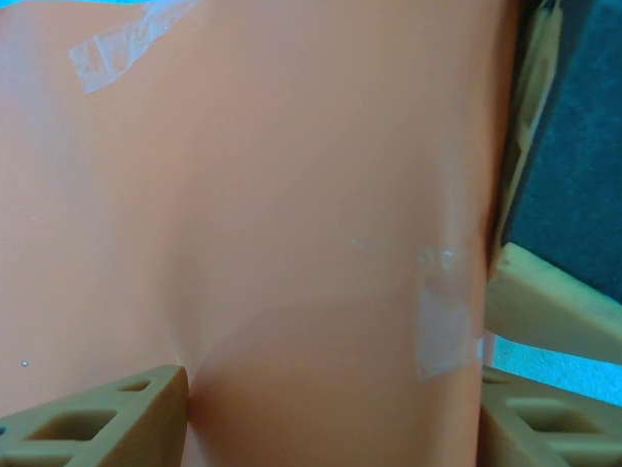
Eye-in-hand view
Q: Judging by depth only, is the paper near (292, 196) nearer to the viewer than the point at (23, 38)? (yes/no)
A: yes
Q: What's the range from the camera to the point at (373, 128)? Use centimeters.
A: ~8.0 centimeters
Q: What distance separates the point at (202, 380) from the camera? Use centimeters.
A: ~9.0 centimeters
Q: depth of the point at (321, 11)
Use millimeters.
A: ~88 millimeters
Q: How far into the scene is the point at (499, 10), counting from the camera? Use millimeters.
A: ~74 millimeters
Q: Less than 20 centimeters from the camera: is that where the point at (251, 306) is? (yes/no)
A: yes
